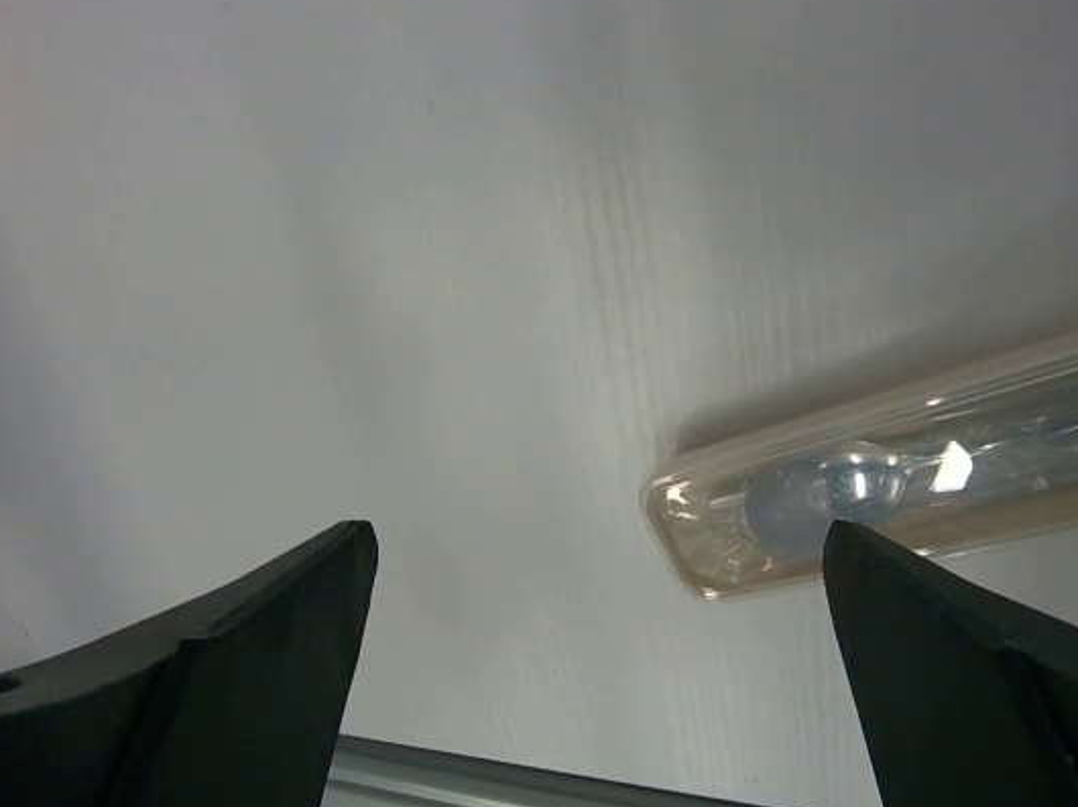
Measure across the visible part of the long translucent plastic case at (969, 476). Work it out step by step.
Physical size ≈ 5.1 cm
Opposite edges: (940, 376), (988, 542)
Apparent size = sqrt((988 - 940)^2 + (542 - 376)^2) = 173 px
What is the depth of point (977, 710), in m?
0.089
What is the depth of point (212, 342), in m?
0.326
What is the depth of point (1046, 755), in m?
0.075
